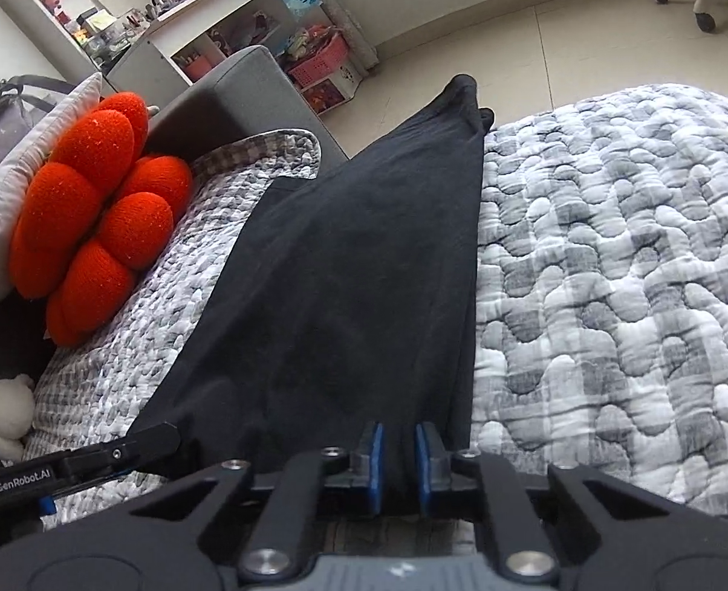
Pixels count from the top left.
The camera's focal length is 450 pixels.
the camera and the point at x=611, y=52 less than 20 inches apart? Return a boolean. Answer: False
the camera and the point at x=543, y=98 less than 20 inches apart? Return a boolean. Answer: False
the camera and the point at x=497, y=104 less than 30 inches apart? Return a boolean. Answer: False
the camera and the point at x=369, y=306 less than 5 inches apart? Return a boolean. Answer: False
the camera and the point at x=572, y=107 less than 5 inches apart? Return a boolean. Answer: False
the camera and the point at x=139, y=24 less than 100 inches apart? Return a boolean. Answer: True
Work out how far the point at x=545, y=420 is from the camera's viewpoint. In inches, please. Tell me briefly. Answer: It's roughly 6.3 inches from the lens.
